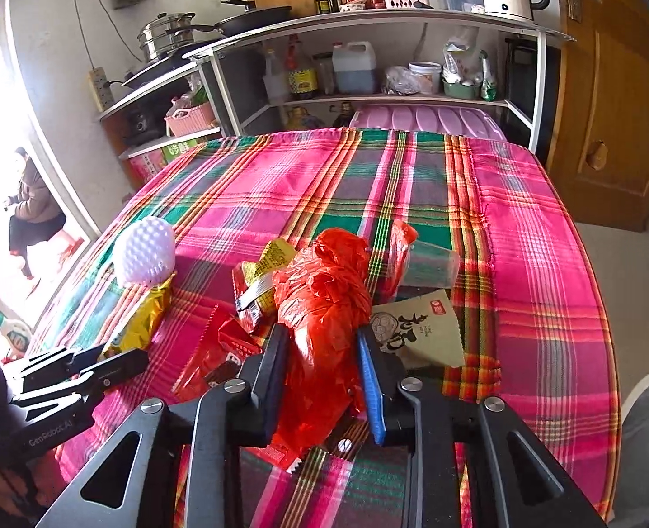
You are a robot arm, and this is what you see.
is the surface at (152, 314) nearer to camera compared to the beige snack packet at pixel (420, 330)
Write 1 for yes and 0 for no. 0
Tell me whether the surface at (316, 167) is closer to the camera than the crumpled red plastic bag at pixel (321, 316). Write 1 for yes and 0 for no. 0
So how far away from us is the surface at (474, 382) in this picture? 12.7 cm from the camera.
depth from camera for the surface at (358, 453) Roughly 11.5 cm.
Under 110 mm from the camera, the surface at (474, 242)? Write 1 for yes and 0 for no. 0
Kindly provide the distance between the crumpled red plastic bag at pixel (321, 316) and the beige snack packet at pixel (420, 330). Best guess: 6.0 cm.
